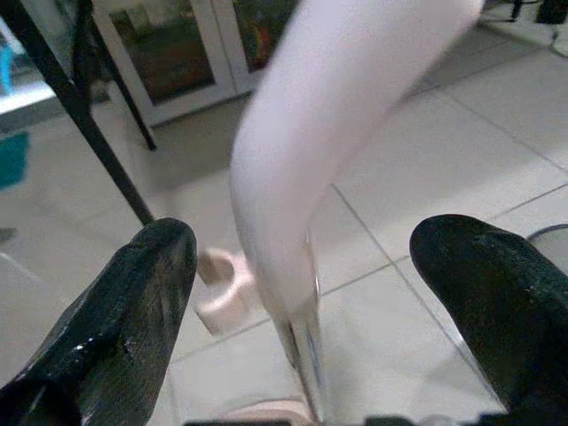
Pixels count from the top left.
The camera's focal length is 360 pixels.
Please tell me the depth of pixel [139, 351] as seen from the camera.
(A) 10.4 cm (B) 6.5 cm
B
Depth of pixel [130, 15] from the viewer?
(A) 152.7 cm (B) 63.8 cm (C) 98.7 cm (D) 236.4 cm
C
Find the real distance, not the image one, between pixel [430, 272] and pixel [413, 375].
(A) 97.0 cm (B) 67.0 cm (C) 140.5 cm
B
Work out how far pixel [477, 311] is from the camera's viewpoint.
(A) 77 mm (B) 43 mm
A
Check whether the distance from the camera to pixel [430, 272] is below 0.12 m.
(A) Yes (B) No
A
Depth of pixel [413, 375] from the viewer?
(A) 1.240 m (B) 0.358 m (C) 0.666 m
C
